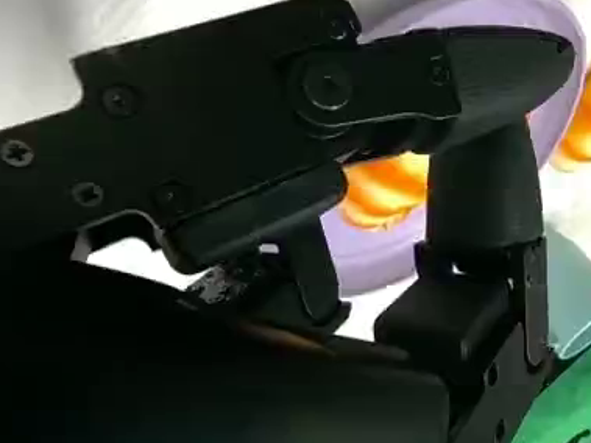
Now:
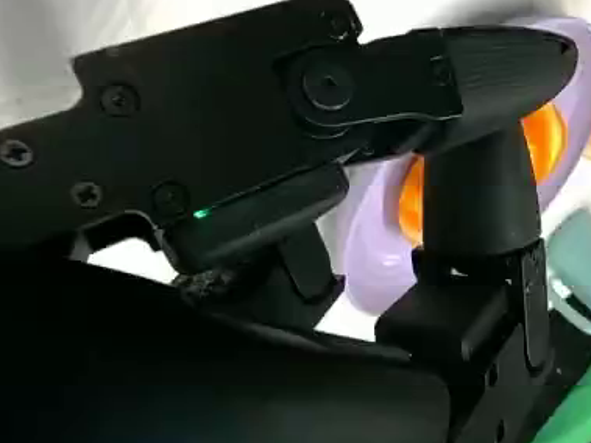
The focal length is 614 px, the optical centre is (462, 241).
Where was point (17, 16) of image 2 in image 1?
out of view
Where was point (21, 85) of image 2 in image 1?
out of view
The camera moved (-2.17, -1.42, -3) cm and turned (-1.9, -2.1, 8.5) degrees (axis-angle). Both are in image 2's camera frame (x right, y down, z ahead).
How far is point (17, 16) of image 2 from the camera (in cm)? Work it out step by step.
Match in image 1: out of view, so can't triangulate
Depth by eye: about 15.3 cm
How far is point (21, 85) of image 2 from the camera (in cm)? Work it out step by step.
Match in image 1: out of view, so can't triangulate
Depth by eye: about 16.3 cm
